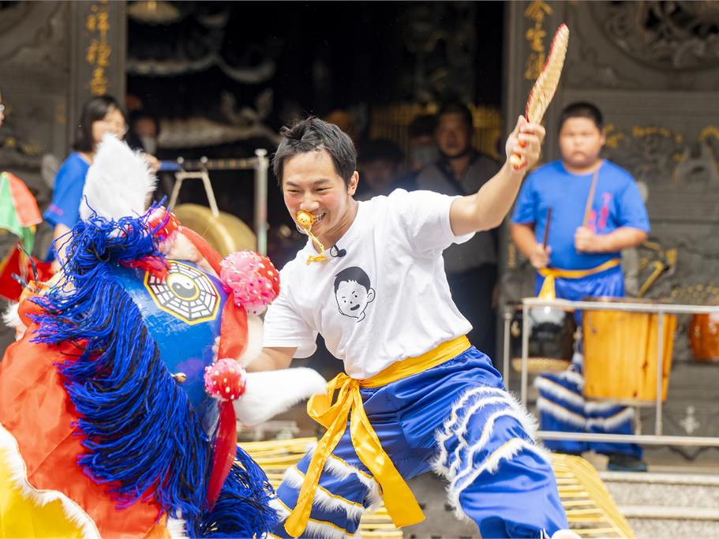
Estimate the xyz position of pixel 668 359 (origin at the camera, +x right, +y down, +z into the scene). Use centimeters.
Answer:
(141, 41, 997)

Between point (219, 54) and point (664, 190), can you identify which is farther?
point (219, 54)

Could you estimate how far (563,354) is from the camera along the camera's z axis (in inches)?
389

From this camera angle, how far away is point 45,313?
209 inches

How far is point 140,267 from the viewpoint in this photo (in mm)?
5365

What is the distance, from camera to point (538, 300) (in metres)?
9.82

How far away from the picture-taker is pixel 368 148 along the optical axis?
15695 mm

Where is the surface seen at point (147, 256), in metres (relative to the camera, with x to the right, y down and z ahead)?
(-0.52, -0.03, 5.39)

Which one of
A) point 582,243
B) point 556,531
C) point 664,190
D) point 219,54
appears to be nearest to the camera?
point 556,531

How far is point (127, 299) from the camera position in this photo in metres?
5.16

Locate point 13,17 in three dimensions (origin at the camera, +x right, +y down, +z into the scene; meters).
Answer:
(-1.95, -1.41, 12.29)

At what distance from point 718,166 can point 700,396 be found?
1288 millimetres

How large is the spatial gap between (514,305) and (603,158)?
7.67 ft

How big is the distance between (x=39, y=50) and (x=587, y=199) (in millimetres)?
3573

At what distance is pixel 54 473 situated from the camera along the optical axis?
5.03m

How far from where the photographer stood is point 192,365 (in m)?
5.24

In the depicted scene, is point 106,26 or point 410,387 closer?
point 410,387

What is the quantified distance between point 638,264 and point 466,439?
651 cm

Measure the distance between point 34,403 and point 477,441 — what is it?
1253 mm

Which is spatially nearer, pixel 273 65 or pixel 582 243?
pixel 582 243

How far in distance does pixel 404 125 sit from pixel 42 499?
40.3 feet

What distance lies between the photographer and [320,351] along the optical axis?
52.9ft

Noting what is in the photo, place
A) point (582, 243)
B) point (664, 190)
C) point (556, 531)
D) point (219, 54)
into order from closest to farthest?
1. point (556, 531)
2. point (582, 243)
3. point (664, 190)
4. point (219, 54)
